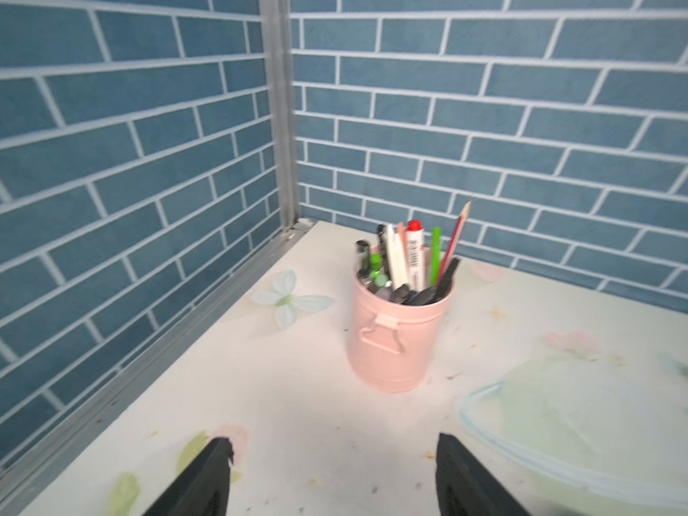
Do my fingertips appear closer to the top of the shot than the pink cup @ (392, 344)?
No.
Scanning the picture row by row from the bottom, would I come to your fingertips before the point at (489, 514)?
No.
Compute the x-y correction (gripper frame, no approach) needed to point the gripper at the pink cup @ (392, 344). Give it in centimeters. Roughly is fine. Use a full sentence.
Move the gripper 5 cm to the right and 8 cm down.
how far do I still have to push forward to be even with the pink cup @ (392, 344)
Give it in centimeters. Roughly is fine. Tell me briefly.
I'd say 14 cm.
